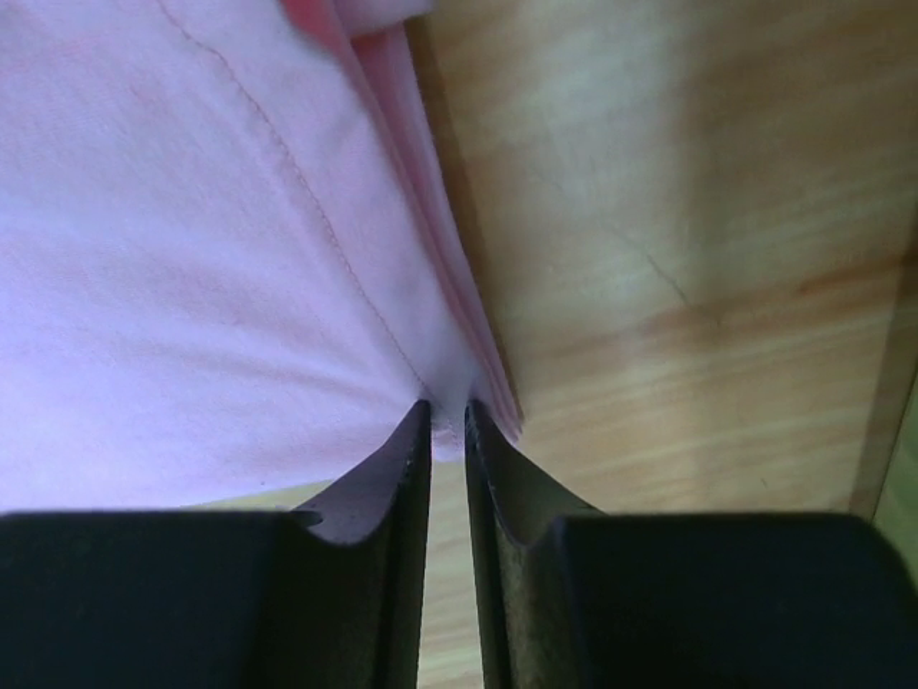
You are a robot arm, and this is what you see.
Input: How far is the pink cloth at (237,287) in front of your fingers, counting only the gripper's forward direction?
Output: Close to 0.4 inches.
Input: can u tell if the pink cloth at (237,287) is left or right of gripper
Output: Confirmed: left.
